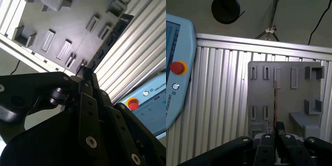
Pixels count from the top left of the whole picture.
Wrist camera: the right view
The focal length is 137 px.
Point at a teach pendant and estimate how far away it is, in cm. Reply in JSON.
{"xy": [166, 68], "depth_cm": 34.7}
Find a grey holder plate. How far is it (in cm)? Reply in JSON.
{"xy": [290, 100], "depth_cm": 38.7}
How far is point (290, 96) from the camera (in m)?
0.386
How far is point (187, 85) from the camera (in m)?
0.357
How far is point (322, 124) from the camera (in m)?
0.402
